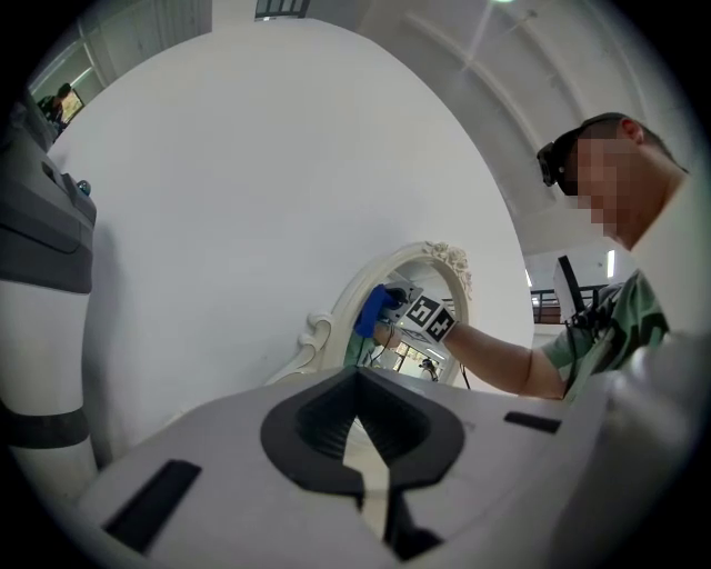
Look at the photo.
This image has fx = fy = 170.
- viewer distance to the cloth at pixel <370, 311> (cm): 37.6
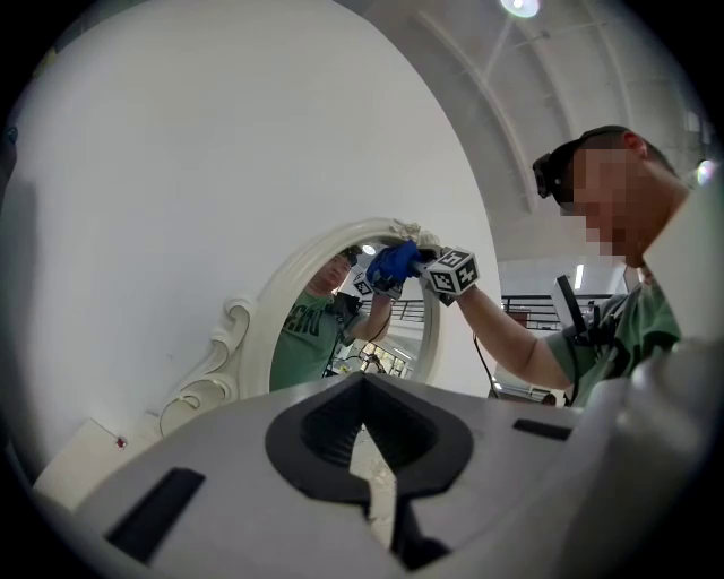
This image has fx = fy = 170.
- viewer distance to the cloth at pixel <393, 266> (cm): 40.5
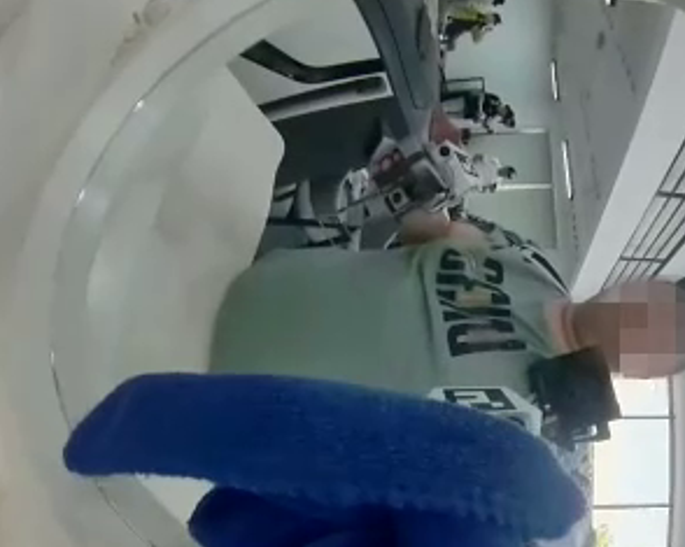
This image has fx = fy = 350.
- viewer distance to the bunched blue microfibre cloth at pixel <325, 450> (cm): 7.8
